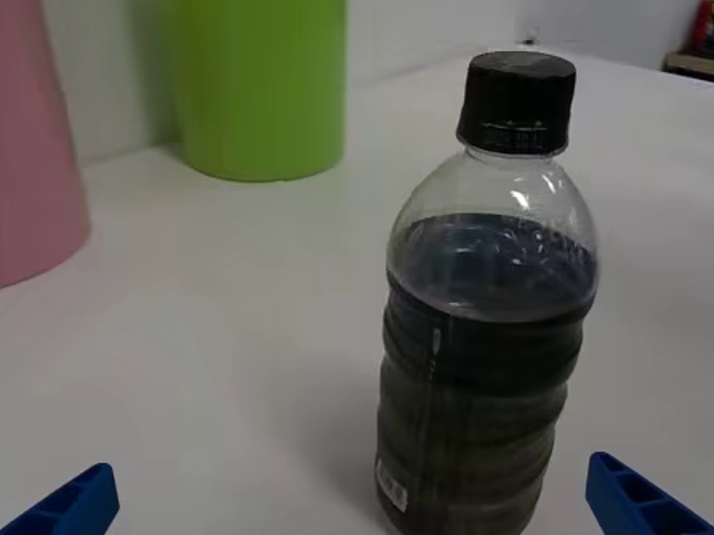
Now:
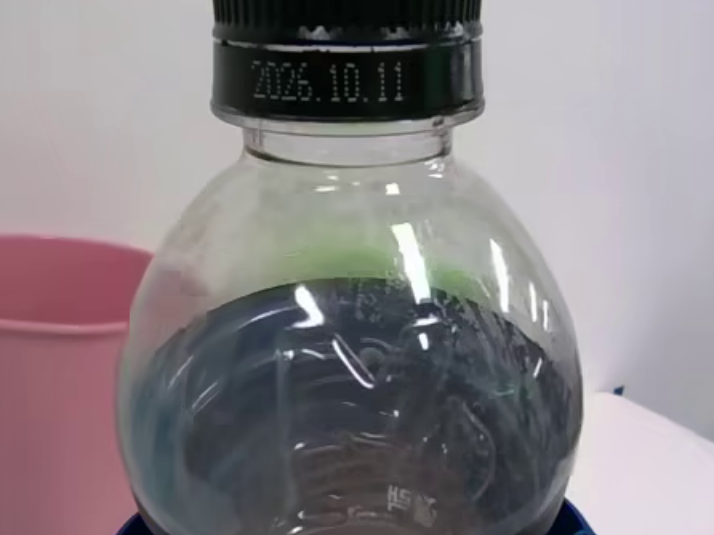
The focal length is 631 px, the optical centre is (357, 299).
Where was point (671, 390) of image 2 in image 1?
[583, 33]
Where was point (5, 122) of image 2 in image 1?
out of view
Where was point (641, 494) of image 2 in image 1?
hidden
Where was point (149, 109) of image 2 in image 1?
out of view
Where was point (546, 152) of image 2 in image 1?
out of view
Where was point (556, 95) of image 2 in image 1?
out of view
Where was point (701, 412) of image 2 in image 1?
[619, 58]
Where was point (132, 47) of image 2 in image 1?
out of view
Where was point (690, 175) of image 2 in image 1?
out of view
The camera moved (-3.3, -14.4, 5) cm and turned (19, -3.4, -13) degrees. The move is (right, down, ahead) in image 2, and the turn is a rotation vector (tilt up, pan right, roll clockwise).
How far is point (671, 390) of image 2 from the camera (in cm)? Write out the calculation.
In image 1: (583, 33)
Lens distortion: small
Corrected for the turn = (583, 33) rotated by (-19, 3.4, 13) degrees = (639, 309)
Disparity in y = 309 − 390 = -81 px
Pixels from centre = 309 − 299 = 10 px
Depth = (focal length × move down − pixels from centre × move ahead) / disparity = (631 × (-14.4) − 10 × 5) / (-81) = (-9086.4 − 50) / (-81) = -9136.4 / (-81) = 112.8 cm
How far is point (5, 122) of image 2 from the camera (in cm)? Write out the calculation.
In image 1: out of view, so can't triangulate
Estimated depth ≈ 38.0 cm
